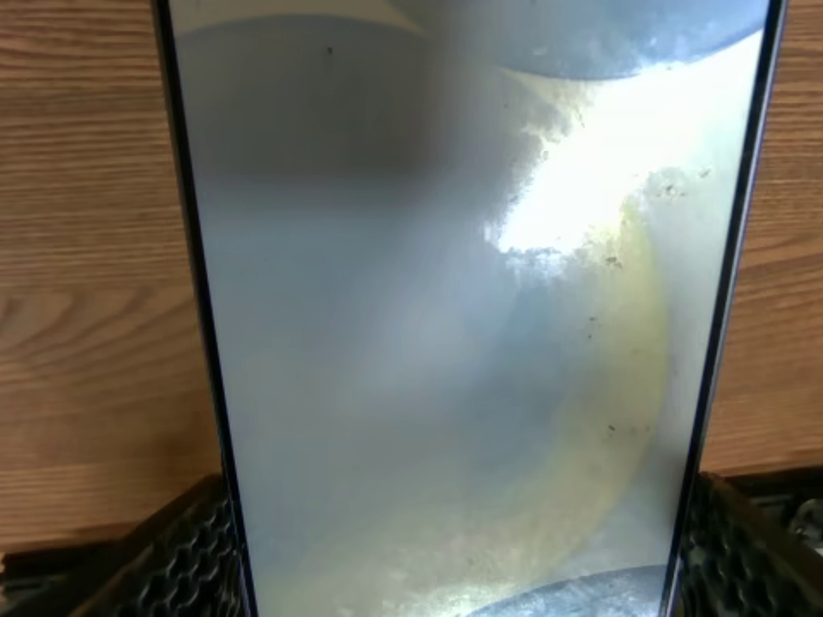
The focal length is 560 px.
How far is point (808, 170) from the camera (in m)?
0.27
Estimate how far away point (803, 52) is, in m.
0.23
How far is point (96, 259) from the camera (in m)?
0.26
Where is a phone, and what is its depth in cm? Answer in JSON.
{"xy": [465, 163], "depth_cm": 7.8}
